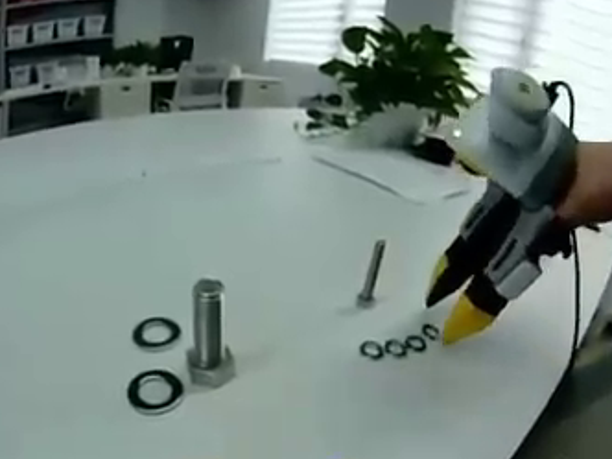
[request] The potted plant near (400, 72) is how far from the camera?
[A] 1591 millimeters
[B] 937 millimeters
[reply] [B] 937 millimeters
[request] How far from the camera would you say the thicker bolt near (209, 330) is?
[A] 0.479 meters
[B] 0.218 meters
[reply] [B] 0.218 meters
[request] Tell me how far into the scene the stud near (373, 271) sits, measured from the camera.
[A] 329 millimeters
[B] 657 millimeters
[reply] [A] 329 millimeters
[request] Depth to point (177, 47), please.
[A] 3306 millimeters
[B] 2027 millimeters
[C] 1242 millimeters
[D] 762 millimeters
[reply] [A] 3306 millimeters
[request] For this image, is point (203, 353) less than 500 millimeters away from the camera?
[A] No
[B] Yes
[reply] [B] Yes
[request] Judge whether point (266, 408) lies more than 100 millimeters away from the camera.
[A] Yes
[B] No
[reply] [A] Yes
